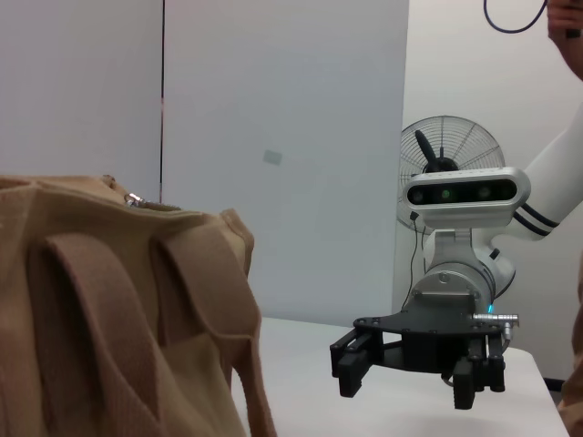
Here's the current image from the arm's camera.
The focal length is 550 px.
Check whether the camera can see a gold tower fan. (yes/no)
no
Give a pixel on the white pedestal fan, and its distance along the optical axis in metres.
(448, 150), 2.57 m
